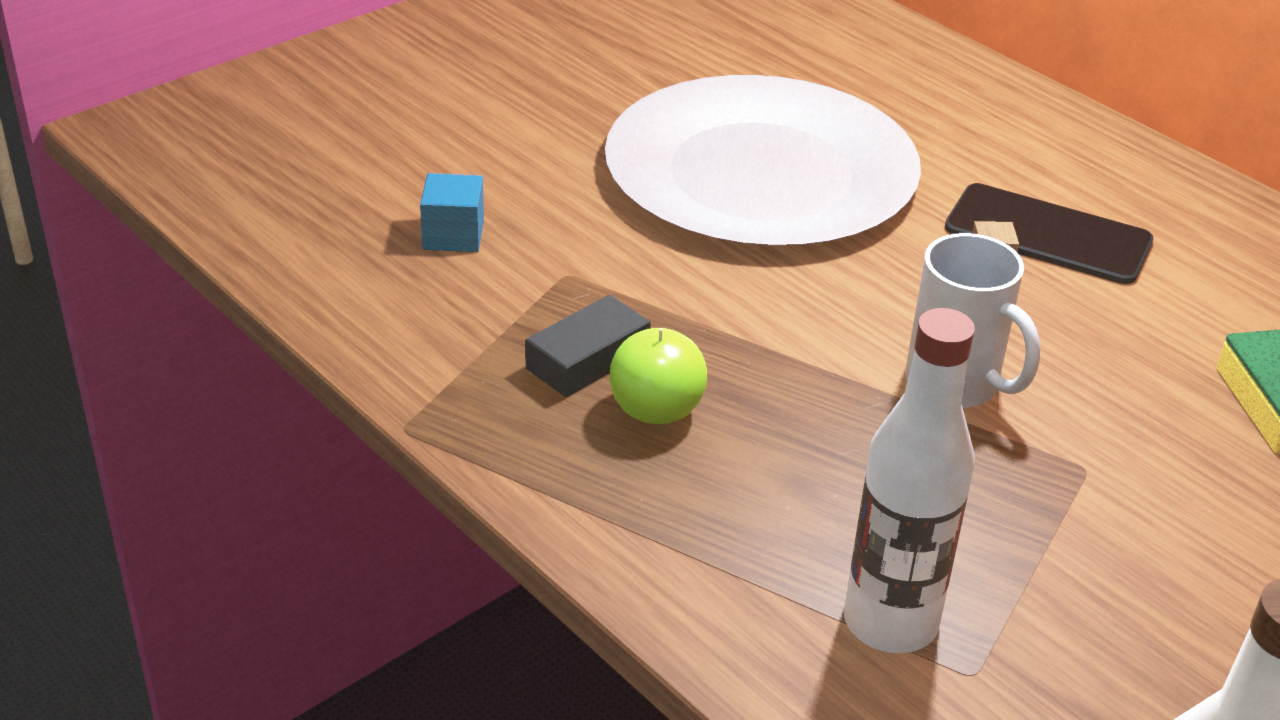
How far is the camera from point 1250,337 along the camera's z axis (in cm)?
124.5

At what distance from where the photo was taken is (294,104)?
4.977 ft

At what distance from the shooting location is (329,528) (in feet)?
6.566

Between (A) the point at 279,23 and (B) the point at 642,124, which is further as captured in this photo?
(A) the point at 279,23

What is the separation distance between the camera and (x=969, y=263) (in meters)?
1.222

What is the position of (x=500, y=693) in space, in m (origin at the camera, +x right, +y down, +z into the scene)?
(-0.179, 0.428, 2.180)

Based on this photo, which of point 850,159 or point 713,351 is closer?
point 713,351

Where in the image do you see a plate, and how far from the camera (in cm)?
[762,159], 146.6 cm

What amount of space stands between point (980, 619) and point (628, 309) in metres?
0.352

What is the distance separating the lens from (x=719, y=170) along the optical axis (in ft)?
4.756

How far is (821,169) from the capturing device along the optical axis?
4.779ft

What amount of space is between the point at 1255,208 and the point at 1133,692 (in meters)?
0.577

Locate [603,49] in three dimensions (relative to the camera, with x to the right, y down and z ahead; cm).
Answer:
(-3.5, -29.5, 161.5)

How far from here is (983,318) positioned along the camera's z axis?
117.2 centimetres

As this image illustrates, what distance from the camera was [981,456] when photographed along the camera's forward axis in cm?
118.2

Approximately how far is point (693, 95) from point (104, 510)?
1.284m

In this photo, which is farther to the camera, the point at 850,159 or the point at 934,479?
the point at 850,159

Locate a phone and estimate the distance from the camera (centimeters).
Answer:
(1056, 232), 138.7 centimeters

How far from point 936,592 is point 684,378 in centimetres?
24.2
